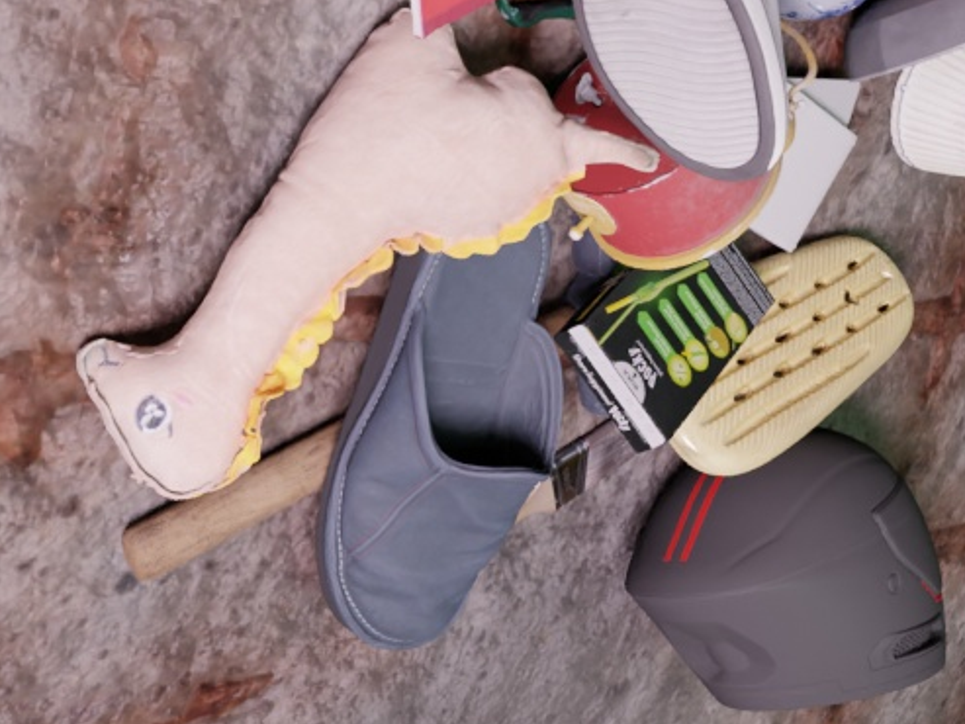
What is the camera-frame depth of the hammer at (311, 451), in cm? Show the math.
Edges: (120, 542), (568, 320)
Real size parallel to the image plane ~ 27.1 cm
Size in the image = sqrt((568 - 120)**2 + (542 - 320)**2) = 500 px
Focal length ~ 1800 px
Distance from the camera = focal length * real size / size in the image = 1800 * 27.1 / 500 = 97.6 cm
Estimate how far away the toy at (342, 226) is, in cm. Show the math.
Edges: (95, 410), (541, 82)
Real size parallel to the image plane ~ 26.3 cm
Size in the image = sqrt((541 - 95)**2 + (410 - 82)**2) = 554 px
Distance from the camera = focal length * real size / size in the image = 1800 * 26.3 / 554 = 85.5 cm
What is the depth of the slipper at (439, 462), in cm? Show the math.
Edges: (537, 226), (407, 649)
Real size parallel to the image plane ~ 22.9 cm
Size in the image = sqrt((537 - 407)**2 + (649 - 226)**2) = 443 px
Distance from the camera = focal length * real size / size in the image = 1800 * 22.9 / 443 = 93.0 cm
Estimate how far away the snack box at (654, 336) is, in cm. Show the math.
Edges: (739, 249), (603, 409)
Real size parallel to the image plane ~ 11.9 cm
Size in the image = sqrt((739 - 603)**2 + (409 - 249)**2) = 210 px
Distance from the camera = focal length * real size / size in the image = 1800 * 11.9 / 210 = 102.0 cm
